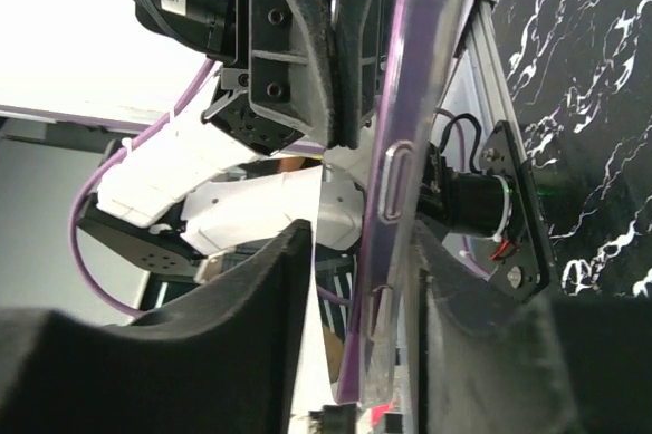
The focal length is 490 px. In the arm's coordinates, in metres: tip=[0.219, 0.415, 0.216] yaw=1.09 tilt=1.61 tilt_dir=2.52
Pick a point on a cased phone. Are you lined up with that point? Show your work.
Cased phone: at (414, 66)
Where the gripper would land if it went straight down: right of the image
Gap right in the image ≈ 0.067 m (measured in the arm's xy plane; from this camera angle, the point appears left of the landing spot)
Gap up in the image ≈ -0.019 m
Image right, in the arm's axes = (cos(yaw), sin(yaw)) = (cos(1.09), sin(1.09)) = (0.462, 0.887)
Image up, in the arm's axes = (-sin(yaw), cos(yaw)) = (-0.887, 0.462)
Move = gap right · image right + gap up · image up = 0.067 · (0.462, 0.887) + (-0.019) · (-0.887, 0.462) = (0.048, 0.051) m
Target = tip + move = (0.219, 0.415) + (0.048, 0.051) = (0.267, 0.466) m
Distance to move = √(0.048² + 0.051²) = 0.070 m
Lined up (within 0.02 m)? 0.070 ≥ 0.02, so no
